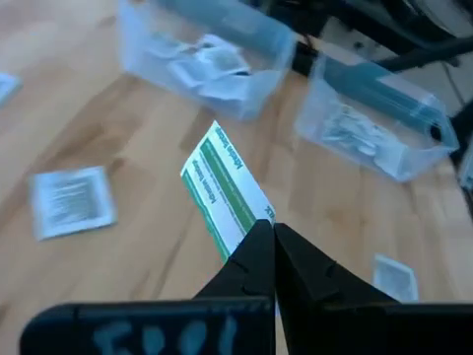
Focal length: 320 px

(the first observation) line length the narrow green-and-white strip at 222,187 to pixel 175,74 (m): 0.283
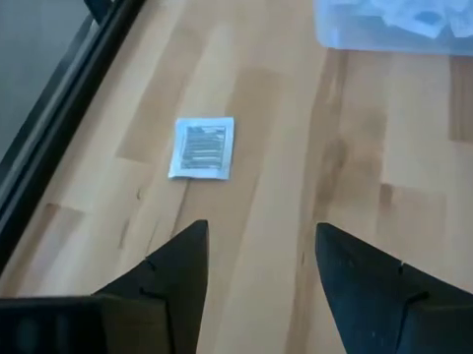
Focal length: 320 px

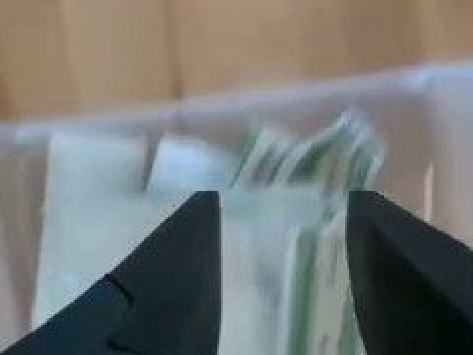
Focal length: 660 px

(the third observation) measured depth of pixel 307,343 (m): 0.261
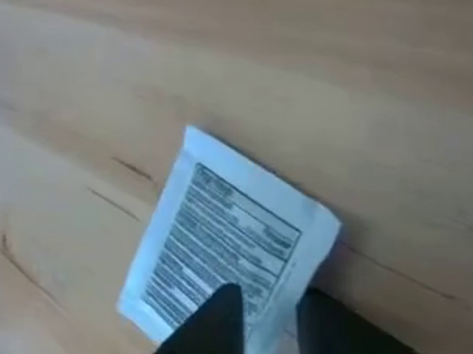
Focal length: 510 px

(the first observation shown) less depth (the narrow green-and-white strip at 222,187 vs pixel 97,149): narrow green-and-white strip at 222,187
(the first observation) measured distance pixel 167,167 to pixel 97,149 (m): 0.066
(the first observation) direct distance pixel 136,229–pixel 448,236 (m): 0.378
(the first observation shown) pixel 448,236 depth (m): 0.395
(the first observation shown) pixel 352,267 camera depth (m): 0.313
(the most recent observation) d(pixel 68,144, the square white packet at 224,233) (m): 0.052
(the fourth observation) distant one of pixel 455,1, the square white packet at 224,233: square white packet at 224,233
